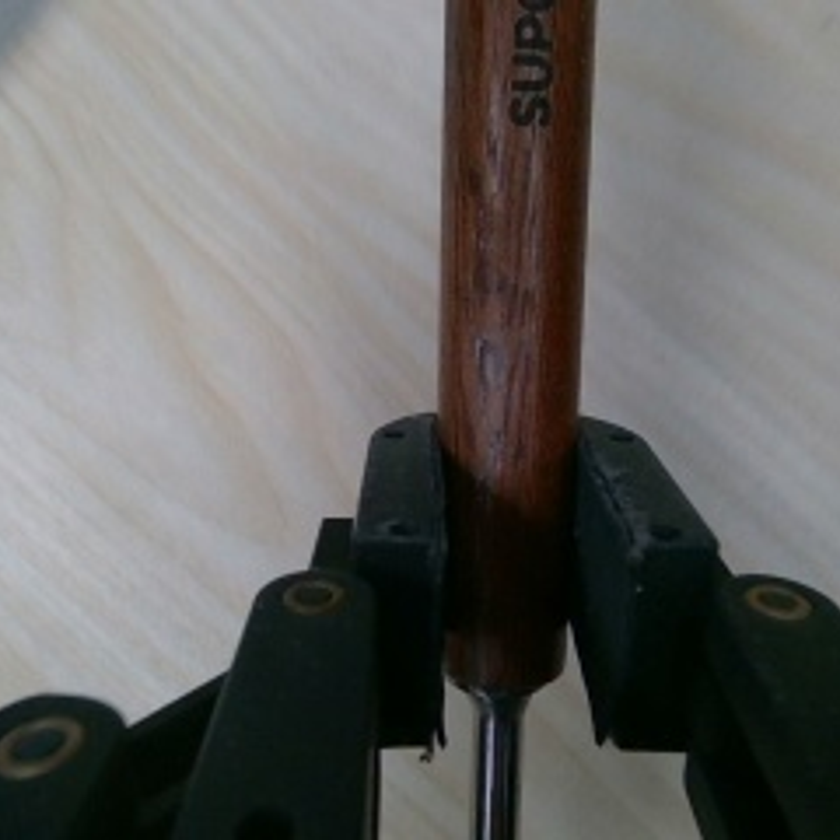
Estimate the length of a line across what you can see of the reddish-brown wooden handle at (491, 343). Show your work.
Physical size: about 1.6 cm
Edge pixels: (443, 342), (580, 347)
Size in the image = sqrt((580 - 443)^2 + (347 - 342)^2) = 137 px
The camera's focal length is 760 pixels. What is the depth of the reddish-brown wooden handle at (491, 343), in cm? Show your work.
Depth = focal length * physical size / size in the image = 760 * 1.6 / 137 = 8.9 cm
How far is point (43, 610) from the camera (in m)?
0.146
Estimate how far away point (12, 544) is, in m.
0.148
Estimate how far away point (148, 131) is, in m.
0.154
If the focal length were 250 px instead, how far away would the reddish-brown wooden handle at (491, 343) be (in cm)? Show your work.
Depth = focal length * physical size / size in the image = 250 * 1.6 / 137 = 2.9 cm
